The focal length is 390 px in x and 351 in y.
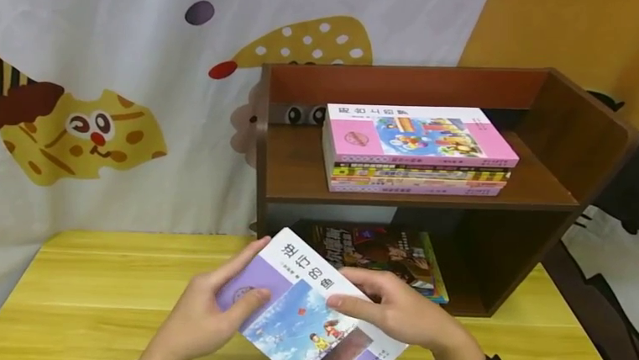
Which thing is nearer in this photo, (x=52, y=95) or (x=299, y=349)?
(x=299, y=349)

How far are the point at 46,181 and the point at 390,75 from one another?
0.602 m

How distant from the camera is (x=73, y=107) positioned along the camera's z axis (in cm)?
56.3

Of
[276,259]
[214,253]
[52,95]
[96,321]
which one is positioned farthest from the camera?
[214,253]

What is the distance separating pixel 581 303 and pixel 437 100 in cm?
48.9

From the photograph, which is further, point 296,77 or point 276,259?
point 296,77

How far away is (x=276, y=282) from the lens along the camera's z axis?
1.421 feet

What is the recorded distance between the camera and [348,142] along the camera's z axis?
0.486m

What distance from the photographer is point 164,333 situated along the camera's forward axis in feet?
1.252

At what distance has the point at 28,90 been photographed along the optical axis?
0.510 meters

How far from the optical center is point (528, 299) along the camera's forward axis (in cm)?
77.2

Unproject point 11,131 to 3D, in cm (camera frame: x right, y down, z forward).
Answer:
(-48.0, -8.8, 56.2)

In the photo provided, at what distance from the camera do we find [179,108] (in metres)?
0.588

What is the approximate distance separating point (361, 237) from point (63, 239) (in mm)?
597

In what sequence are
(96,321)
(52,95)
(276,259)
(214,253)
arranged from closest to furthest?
(276,259), (52,95), (96,321), (214,253)

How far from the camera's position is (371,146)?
48.6 centimetres

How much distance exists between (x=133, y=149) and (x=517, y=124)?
24.16 inches

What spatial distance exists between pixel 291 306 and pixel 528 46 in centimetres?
49.3

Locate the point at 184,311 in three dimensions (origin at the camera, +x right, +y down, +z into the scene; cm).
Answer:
(-14.1, 15.3, 38.8)

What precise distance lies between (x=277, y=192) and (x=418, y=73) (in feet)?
0.944

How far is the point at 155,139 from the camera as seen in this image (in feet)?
2.027

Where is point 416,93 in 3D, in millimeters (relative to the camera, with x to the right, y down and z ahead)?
(139, -139, 621)

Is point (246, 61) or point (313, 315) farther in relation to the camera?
point (246, 61)
